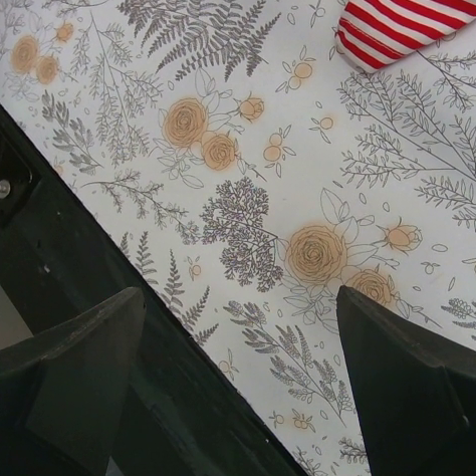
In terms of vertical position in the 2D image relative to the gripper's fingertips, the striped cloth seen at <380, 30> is further up.
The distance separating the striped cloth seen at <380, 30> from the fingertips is 19.3 centimetres.
